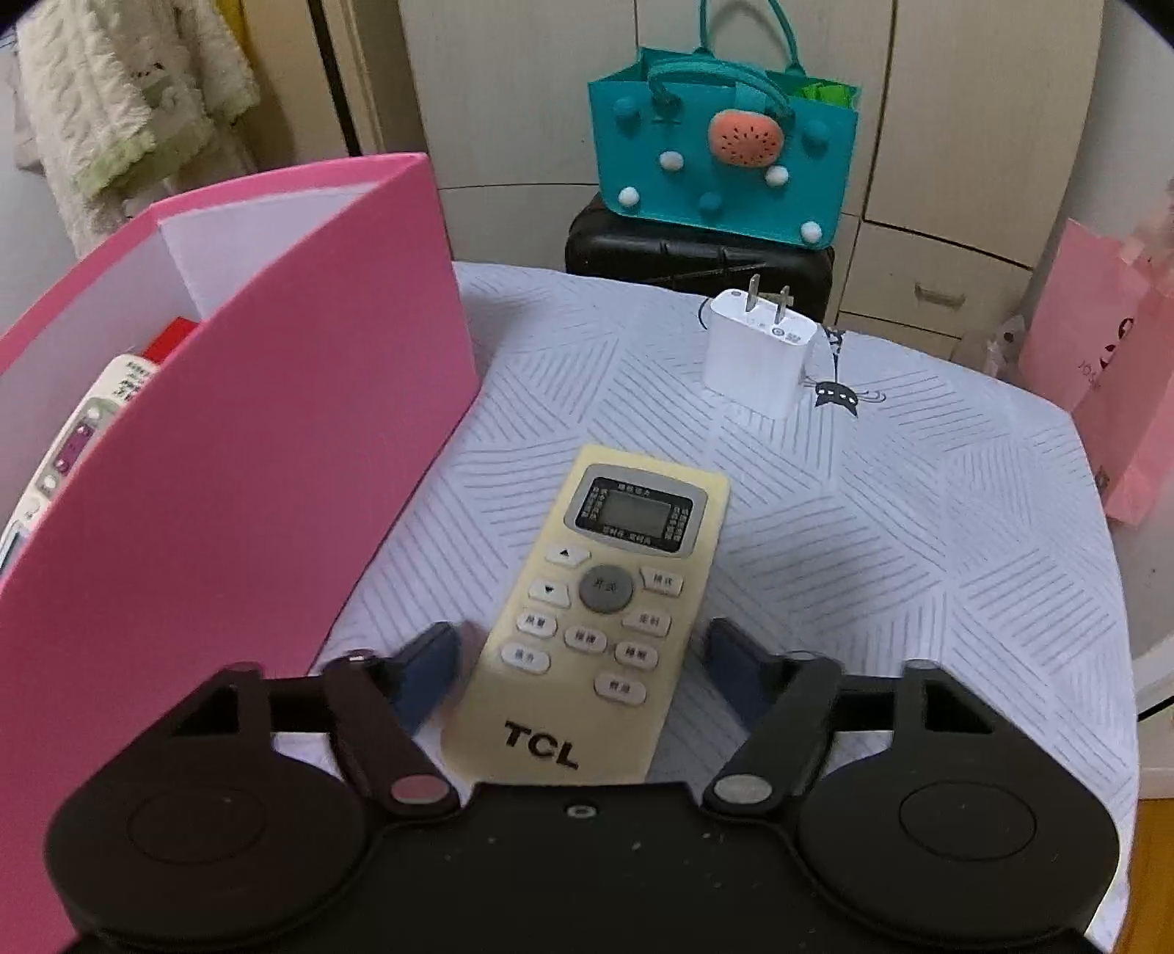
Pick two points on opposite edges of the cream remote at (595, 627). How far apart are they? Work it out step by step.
Physical span ≈ 5.8 cm
Edges: (508, 599), (683, 657)
Apparent span = √((683 - 508)² + (657 - 599)²) = 184 px
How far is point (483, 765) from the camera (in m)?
0.144
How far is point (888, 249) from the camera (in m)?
0.713
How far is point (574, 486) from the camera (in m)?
0.197
